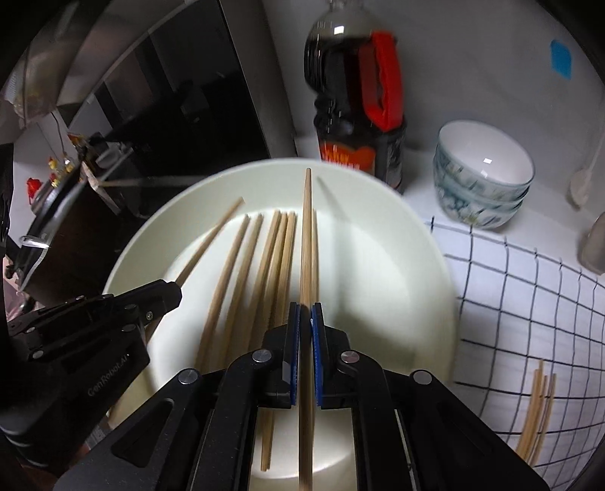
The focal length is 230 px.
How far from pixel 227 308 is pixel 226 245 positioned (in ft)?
0.251

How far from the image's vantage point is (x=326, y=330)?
98 millimetres

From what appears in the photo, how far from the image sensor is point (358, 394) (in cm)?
6.0

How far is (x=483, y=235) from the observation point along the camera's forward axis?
200 millimetres

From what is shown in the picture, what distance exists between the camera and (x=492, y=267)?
0.182 metres

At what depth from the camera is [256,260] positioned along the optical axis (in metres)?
0.224

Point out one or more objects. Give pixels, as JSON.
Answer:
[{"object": "white cloth", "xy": [529, 302]}]

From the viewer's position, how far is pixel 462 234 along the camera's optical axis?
0.675 ft

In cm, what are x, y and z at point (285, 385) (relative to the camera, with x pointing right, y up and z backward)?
(-0.6, -4.1, -6.7)

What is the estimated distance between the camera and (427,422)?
4.6 cm

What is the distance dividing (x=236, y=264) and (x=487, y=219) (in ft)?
0.864

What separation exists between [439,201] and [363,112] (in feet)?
0.446

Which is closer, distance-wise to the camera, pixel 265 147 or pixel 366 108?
pixel 366 108

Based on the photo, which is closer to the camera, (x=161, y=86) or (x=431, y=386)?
(x=431, y=386)

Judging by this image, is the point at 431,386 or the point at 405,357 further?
the point at 405,357

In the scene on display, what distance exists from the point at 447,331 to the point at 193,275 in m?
0.235

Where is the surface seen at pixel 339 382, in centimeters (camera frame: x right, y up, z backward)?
(1.2, -4.2, -7.0)

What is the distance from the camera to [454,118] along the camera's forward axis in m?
0.213
